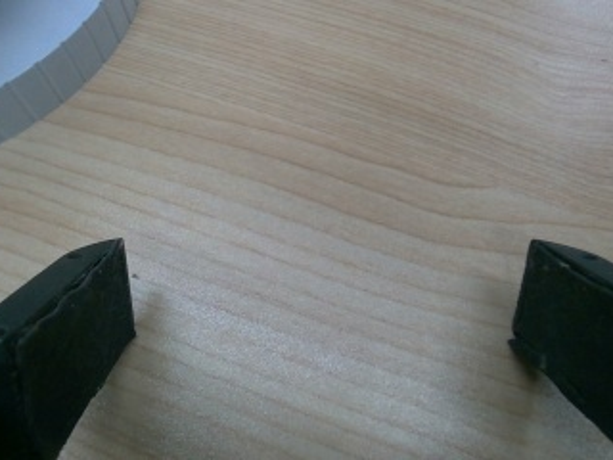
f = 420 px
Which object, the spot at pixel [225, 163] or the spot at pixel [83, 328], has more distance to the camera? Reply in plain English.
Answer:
It's the spot at pixel [225, 163].
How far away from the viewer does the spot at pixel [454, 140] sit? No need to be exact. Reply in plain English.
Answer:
It's roughly 13 cm from the lens.
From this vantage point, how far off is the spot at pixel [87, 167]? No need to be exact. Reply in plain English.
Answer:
Maybe 12 cm.
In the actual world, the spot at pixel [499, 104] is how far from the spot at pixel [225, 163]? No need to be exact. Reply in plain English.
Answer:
Somewhere around 9 cm.
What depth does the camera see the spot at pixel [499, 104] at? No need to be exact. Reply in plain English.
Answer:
The depth is 13 cm.
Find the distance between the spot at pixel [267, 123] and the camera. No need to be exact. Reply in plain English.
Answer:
Its depth is about 13 cm.
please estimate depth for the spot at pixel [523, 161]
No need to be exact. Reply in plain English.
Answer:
Maybe 12 cm.
